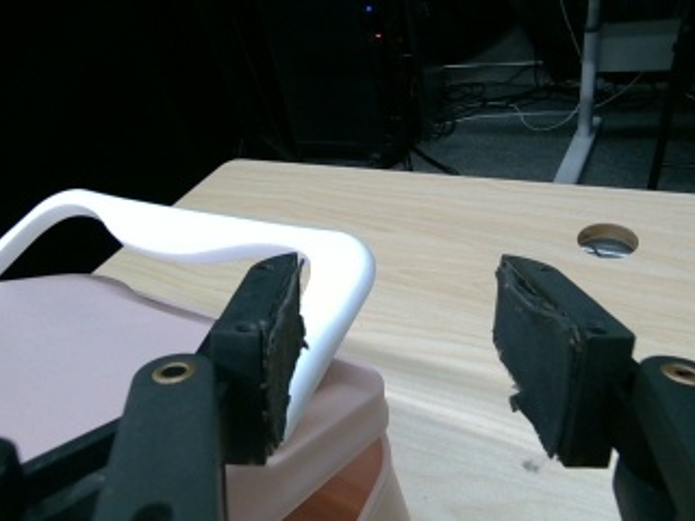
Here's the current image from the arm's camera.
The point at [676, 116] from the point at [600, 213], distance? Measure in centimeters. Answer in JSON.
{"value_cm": 158.5}

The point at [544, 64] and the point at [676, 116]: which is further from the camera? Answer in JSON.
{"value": "point at [544, 64]"}

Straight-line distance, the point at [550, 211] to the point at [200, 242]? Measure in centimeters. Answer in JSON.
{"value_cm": 37.4}

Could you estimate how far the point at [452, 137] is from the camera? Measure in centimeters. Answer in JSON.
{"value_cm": 189.2}

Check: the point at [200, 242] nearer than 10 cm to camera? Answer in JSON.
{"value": false}

